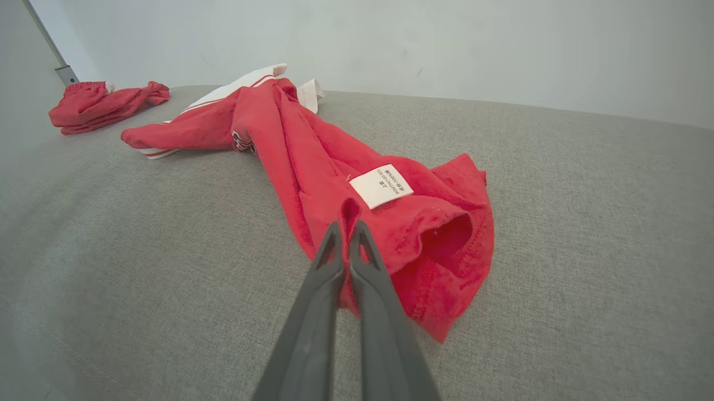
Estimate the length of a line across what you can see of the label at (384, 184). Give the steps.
True span ≈ 3.0 cm
Opposite edges: (359, 194), (403, 177)
Span in pixels = √((403 - 359)² + (194 - 177)²) = 47 px
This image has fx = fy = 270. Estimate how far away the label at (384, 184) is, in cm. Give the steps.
Depth = focal length · true span / span in pixels = 270 · 3.0 / 47 = 17.2 cm
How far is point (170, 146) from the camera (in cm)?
27.9
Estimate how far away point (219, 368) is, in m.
0.148
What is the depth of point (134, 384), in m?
0.149
